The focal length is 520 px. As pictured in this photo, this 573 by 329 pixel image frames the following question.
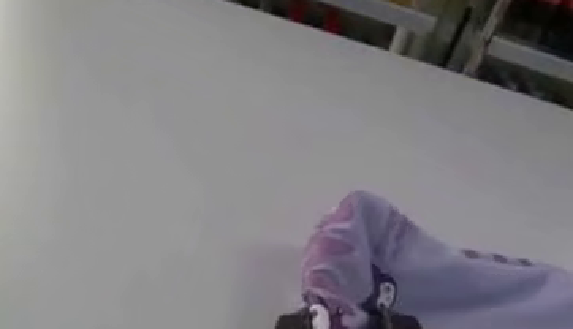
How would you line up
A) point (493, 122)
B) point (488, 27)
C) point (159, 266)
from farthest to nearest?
point (488, 27) > point (493, 122) > point (159, 266)

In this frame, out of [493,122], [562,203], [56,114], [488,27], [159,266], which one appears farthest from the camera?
[488,27]

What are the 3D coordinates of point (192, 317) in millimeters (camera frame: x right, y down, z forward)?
(-40, 66, 223)

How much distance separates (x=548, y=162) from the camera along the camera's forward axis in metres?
0.46

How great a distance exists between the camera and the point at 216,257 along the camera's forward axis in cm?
25.6

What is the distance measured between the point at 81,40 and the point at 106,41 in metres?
0.02

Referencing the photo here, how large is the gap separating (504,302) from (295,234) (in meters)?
0.12

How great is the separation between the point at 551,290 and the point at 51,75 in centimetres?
33.2

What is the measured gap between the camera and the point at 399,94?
1.603 feet

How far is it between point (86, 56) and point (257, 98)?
0.12m

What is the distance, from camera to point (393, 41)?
51.02 inches

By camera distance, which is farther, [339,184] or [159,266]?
[339,184]

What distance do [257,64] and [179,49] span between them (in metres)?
0.06

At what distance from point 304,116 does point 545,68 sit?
3.028 ft

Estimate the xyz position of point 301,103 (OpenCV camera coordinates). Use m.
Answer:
(0.013, -0.047, 0.414)

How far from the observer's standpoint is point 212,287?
0.24 m

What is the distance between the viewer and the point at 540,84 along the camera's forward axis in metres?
1.36

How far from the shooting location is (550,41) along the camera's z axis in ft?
3.66

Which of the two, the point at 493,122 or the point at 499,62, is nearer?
the point at 493,122

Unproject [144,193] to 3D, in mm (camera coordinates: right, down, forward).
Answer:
(-74, 16, 280)

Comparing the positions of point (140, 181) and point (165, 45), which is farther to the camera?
point (165, 45)

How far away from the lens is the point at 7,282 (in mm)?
211

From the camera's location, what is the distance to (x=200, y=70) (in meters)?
0.41
